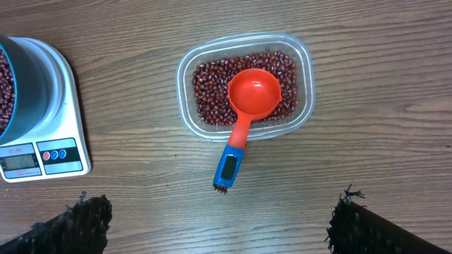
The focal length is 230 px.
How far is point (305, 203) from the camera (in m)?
0.34
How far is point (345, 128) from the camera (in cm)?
32.7
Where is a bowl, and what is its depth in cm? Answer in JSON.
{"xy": [234, 46], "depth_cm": 27.1}
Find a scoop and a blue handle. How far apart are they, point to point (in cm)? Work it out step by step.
Scoop: at (255, 88), depth ≈ 28.6 cm
Blue handle: at (228, 168), depth ≈ 25.6 cm
Offset across the image ≈ 10.0 cm
Depth offset = 28.6 - 25.6 = 3.0 cm
Distance = sqrt(offset across the image^2 + depth offset^2) = sqrt(10.0^2 + 3.0^2) = 10.4 cm
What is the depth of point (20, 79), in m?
0.27
